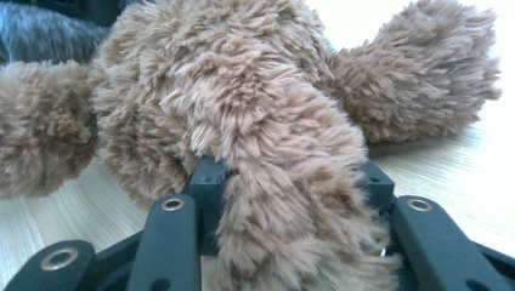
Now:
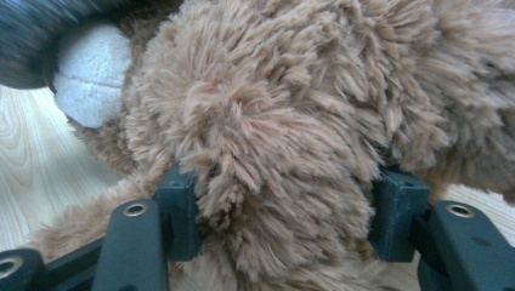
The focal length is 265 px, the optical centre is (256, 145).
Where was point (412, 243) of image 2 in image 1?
on the gripper
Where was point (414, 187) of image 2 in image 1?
on the gripper
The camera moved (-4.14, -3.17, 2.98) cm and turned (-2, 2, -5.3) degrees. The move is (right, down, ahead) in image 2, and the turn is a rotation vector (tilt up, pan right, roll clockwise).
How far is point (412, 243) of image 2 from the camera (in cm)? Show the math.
In image 1: it moves with the camera, so can't triangulate
Depth by eye ≈ 7.0 cm
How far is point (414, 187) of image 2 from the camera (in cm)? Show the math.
In image 1: it moves with the camera, so can't triangulate
Depth by eye ≈ 7.0 cm
